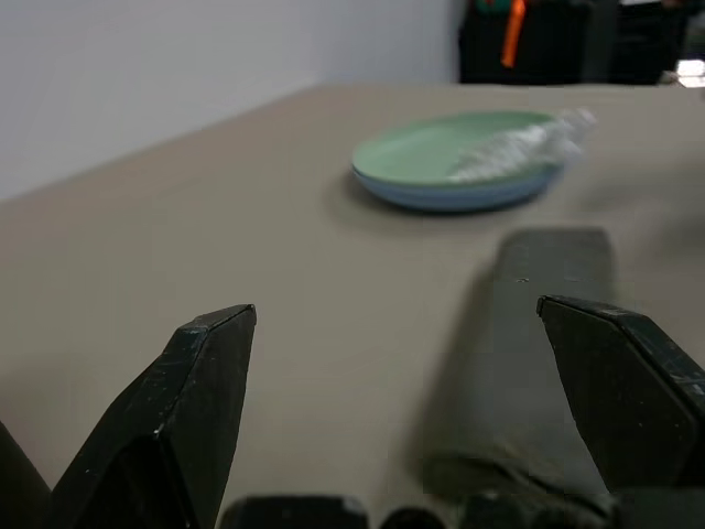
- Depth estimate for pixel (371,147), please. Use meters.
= 0.435
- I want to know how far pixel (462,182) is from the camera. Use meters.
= 0.322
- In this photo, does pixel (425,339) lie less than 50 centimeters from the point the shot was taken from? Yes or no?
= yes
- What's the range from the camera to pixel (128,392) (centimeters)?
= 6.4
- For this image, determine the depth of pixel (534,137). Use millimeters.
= 353
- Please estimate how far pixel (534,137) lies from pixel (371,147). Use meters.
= 0.155
